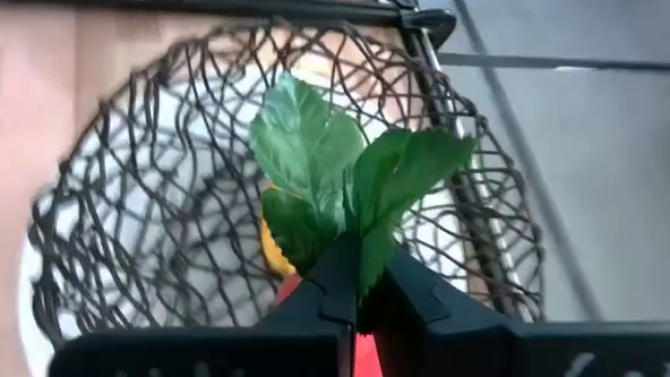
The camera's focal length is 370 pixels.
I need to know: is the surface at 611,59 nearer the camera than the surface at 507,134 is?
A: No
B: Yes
A
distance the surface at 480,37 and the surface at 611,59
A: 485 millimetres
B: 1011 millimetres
B
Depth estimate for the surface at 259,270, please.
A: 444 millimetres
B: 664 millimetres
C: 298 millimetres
C
